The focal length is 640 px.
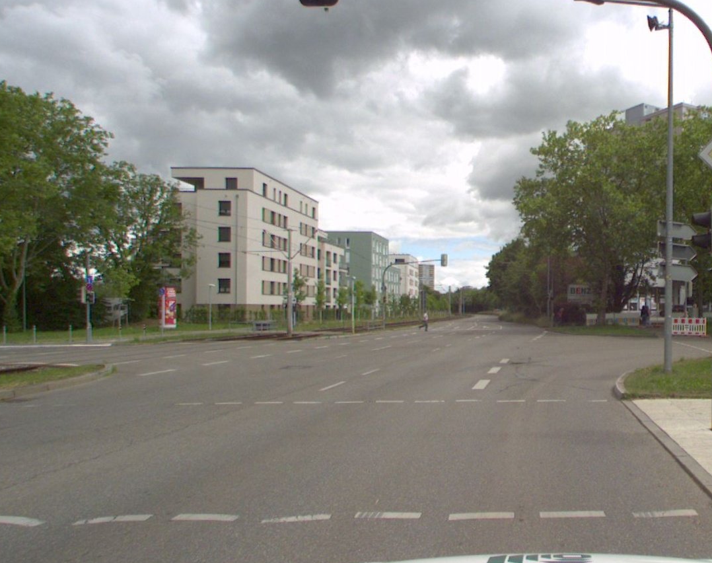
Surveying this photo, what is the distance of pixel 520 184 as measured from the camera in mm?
44181

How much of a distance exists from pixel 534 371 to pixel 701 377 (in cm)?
446

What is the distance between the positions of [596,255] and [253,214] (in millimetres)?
45668

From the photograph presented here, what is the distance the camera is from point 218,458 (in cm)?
750

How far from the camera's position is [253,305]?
79406 mm

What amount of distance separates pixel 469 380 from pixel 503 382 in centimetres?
74

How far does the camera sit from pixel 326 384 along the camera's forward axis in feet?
46.7

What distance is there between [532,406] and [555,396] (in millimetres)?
1311

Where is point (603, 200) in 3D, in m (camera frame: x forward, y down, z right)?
(40.28, -5.41, 16.35)

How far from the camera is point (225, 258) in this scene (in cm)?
7843

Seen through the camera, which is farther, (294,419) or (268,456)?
(294,419)

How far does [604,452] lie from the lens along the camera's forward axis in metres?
6.55

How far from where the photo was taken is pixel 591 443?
694cm

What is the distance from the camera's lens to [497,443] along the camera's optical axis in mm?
7226

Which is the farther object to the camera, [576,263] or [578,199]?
[576,263]

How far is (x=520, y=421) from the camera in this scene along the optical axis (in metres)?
8.63

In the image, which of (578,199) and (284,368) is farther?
(578,199)

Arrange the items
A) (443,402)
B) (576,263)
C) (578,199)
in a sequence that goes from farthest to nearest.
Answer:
(576,263)
(578,199)
(443,402)

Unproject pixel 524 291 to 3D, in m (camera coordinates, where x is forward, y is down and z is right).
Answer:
(71.99, 1.03, 19.53)

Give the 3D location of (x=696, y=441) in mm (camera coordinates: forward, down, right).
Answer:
(6431, 1771, 3782)

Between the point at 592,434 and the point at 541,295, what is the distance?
5116cm

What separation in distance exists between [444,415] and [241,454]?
3084mm

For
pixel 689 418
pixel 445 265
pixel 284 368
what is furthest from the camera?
pixel 445 265
